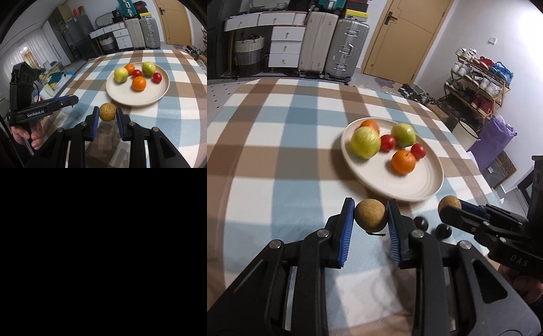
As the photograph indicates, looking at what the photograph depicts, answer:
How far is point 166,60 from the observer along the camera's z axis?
275 mm

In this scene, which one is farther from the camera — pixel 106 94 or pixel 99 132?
pixel 106 94

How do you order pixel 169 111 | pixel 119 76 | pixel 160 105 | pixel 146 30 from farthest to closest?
pixel 146 30 → pixel 119 76 → pixel 160 105 → pixel 169 111

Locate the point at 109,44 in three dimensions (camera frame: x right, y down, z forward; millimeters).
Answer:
(62, -1098, 1708)

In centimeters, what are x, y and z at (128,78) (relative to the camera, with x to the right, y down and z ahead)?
(7.2, -4.0, 27.1)

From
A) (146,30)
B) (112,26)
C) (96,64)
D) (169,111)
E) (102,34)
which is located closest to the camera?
(169,111)

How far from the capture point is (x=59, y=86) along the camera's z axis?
71.5 cm

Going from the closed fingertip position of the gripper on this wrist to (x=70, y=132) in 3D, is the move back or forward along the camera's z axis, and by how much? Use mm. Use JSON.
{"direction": "back", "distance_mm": 62}

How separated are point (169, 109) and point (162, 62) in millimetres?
233

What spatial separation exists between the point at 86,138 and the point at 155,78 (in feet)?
0.736

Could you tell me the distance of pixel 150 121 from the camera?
0.475 ft

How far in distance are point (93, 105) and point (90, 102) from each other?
0.019 m

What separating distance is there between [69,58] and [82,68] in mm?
1325

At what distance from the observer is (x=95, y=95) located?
275 millimetres

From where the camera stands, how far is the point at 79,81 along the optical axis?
399mm

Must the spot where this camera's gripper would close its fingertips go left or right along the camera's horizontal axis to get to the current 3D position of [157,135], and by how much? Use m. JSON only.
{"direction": "right", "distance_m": 0.044}

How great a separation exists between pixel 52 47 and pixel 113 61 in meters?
3.573

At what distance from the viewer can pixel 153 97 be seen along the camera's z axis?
179mm

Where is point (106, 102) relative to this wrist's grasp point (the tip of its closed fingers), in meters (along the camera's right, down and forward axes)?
(-0.004, 0.001, 0.105)

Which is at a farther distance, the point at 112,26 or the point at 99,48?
the point at 99,48

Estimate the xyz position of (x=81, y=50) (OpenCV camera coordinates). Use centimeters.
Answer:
(-76.9, -118.1, 212.0)

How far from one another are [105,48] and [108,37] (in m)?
0.327

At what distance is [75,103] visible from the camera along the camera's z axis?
0.161m

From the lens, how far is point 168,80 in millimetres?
168

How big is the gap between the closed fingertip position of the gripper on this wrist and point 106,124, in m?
0.071

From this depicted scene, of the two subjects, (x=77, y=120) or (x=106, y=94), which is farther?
(x=106, y=94)

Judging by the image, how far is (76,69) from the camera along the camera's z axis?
213.2cm
